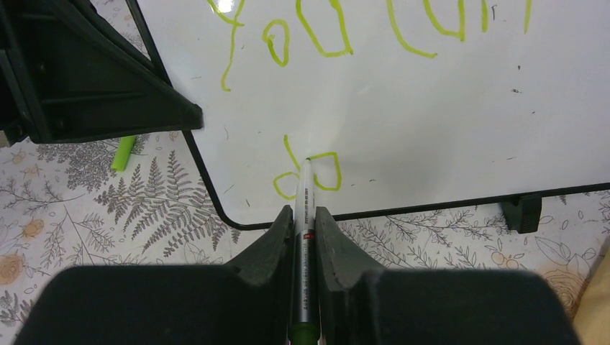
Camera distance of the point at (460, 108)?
about 18.6 cm
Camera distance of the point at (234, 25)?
about 17.0 cm
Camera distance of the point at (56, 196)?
about 30.9 cm
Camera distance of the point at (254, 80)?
about 18.5 cm
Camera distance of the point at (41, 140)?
about 16.5 cm
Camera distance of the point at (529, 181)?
about 21.0 cm
